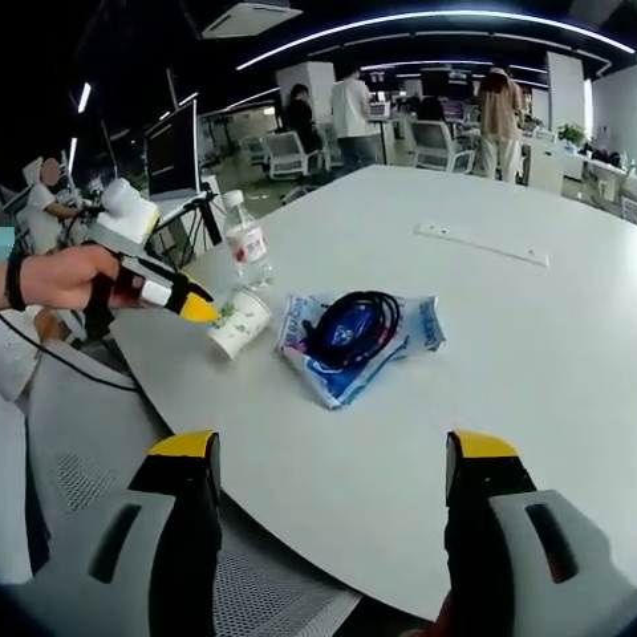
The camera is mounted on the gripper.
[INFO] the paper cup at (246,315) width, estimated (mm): 56
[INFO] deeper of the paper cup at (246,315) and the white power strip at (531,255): white power strip
